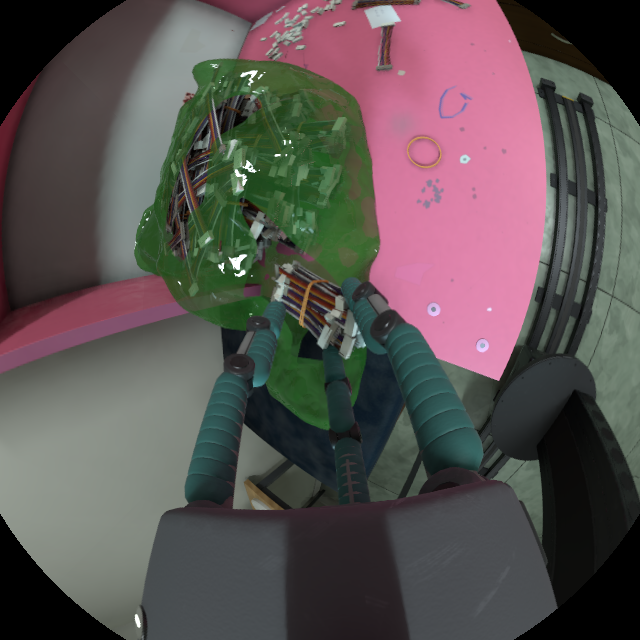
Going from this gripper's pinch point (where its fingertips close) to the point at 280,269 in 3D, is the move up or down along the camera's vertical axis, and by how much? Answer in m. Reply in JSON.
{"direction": "up", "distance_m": 0.053}

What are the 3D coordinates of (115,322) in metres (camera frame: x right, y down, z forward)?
(-0.191, 0.002, 0.149)

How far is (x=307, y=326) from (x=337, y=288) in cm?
4.2

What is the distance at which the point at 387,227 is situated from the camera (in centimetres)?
18.4

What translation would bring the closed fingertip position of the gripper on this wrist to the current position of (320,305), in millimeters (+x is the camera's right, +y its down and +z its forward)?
(0, -16, 13)

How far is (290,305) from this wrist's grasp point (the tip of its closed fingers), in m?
0.054

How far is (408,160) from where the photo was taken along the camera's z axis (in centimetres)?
15.3

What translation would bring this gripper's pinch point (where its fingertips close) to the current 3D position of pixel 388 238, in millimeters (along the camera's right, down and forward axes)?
(61, -77, 19)

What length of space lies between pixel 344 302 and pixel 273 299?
0.307 feet

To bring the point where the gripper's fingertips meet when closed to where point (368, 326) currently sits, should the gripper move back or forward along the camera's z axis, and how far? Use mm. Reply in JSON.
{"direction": "back", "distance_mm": 68}

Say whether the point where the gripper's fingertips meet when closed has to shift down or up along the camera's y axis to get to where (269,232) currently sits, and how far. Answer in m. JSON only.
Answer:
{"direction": "up", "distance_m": 0.078}

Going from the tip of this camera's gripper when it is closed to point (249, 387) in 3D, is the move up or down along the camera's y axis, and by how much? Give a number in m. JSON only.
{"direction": "down", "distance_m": 0.027}

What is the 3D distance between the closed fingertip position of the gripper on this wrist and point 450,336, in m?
0.114

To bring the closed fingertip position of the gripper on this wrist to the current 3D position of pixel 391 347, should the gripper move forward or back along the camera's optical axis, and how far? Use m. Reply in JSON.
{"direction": "back", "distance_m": 0.088}

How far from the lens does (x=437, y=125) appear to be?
0.125 metres

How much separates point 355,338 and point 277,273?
103 millimetres

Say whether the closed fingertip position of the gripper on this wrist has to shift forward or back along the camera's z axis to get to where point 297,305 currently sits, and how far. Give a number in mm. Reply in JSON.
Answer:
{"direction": "forward", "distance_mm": 35}

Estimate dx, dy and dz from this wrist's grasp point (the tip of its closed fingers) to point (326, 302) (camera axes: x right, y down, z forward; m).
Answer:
(0.005, -0.018, 0.007)

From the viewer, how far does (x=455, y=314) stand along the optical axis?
167 millimetres

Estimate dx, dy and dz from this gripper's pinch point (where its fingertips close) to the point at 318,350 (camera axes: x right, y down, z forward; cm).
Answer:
(-0.2, 3.3, 10.3)
